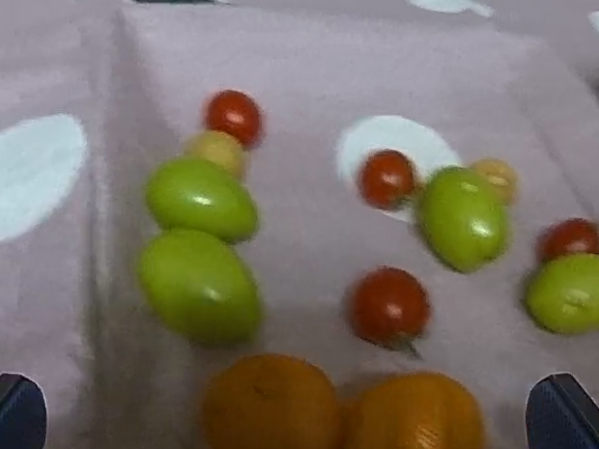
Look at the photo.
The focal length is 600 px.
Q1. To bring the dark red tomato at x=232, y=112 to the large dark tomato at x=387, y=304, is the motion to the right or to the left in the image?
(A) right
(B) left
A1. A

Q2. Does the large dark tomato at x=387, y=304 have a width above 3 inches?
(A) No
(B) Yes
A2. A

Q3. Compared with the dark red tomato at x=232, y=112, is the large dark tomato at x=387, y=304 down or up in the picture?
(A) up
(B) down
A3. B

